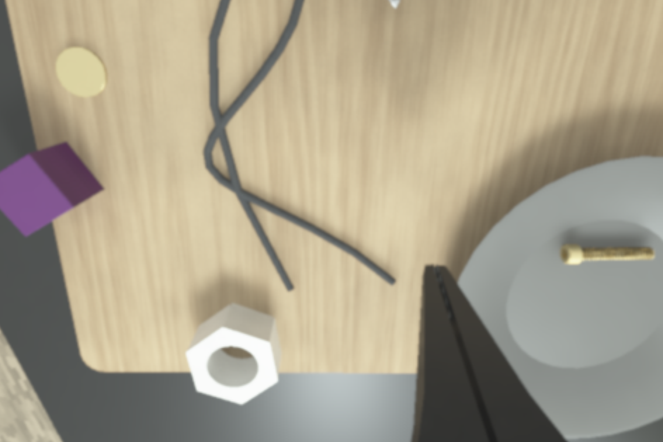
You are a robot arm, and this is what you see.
Query: In order to align with the nut, should the arm translate left or right?
Result: left
Query: from the fingertips, is the coin under 0.3 m away
(yes/no)
Result: yes
Query: Please find the distance between the cube and the gripper's fingertips. A rough figure will do.
Result: 0.15 m
